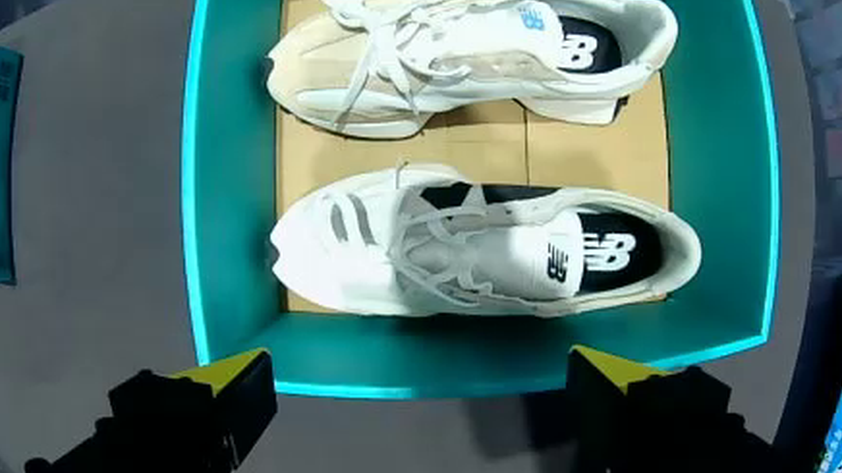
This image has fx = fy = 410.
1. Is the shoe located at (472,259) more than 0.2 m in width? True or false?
false
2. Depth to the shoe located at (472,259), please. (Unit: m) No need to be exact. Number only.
0.24
